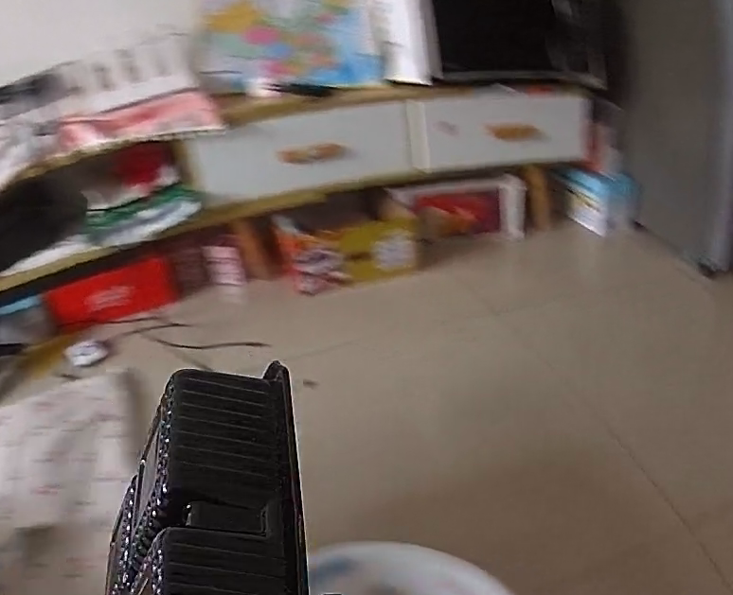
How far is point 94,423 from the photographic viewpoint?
42.7cm

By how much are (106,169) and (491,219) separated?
3.007ft

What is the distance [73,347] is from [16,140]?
1.564 feet

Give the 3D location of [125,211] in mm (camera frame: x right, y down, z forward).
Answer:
(-473, -194, 1117)

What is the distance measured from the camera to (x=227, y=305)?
1.258 m

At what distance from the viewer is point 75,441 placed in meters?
0.406

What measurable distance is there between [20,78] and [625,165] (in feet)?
5.034

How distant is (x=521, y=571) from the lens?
0.637 m

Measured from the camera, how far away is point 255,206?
122.2 cm

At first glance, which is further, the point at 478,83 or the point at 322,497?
the point at 478,83

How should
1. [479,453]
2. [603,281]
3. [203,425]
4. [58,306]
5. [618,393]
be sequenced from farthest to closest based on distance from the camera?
[603,281], [58,306], [618,393], [479,453], [203,425]

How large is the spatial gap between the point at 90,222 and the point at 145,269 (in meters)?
0.184

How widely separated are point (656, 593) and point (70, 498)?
66.1 centimetres

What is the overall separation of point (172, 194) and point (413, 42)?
61.0 cm

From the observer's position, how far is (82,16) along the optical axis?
115.2 centimetres

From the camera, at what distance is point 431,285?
127.8 centimetres

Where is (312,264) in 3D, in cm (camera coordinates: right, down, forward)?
(-11.2, -7.0, 123.5)

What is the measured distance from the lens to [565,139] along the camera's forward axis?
1397 mm

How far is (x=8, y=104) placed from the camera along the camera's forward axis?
1.121 m

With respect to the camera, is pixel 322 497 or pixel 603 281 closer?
pixel 322 497

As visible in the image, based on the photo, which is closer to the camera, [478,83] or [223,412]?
[223,412]

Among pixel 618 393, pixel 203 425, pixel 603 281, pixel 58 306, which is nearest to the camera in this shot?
pixel 203 425

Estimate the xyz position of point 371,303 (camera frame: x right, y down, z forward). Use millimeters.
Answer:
(11, 11, 1217)
